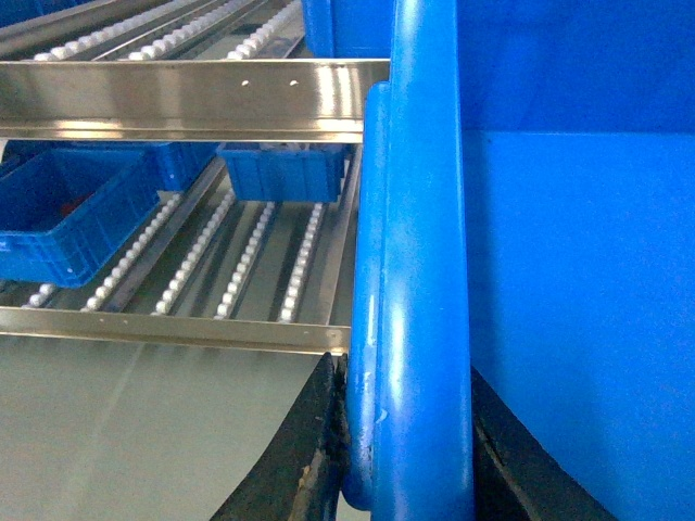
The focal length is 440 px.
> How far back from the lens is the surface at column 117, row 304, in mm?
974 millimetres
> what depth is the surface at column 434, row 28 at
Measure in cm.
11.0 centimetres
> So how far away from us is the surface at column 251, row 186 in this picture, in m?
1.225 metres
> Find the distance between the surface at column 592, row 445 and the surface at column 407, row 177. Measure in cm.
19.6 centimetres
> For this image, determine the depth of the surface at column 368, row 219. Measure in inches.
3.5 inches
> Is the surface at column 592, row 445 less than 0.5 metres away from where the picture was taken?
yes
